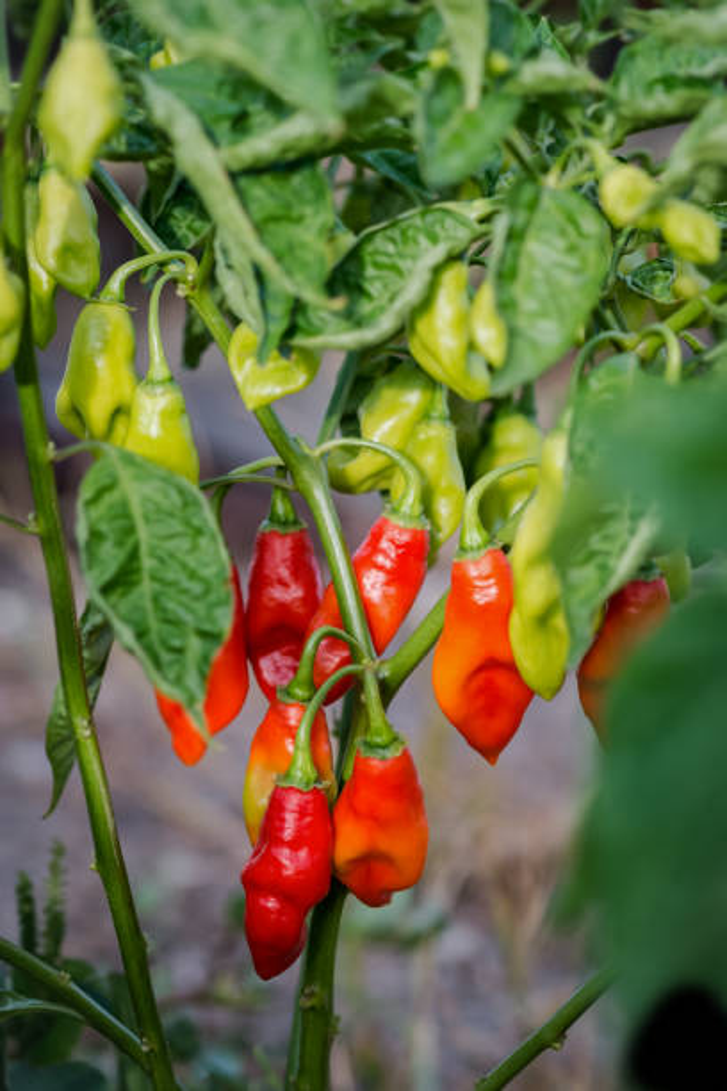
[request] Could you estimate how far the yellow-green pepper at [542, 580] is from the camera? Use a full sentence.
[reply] From where the picture was taken, the yellow-green pepper at [542, 580] is about 15.9 inches away.
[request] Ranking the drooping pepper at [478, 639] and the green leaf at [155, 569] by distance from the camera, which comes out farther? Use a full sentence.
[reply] In this photo, of the drooping pepper at [478, 639] and the green leaf at [155, 569], the more distant one is the drooping pepper.
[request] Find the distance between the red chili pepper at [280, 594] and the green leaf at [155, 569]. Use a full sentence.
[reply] A straight line from the red chili pepper at [280, 594] to the green leaf at [155, 569] would be 4.2 inches long.
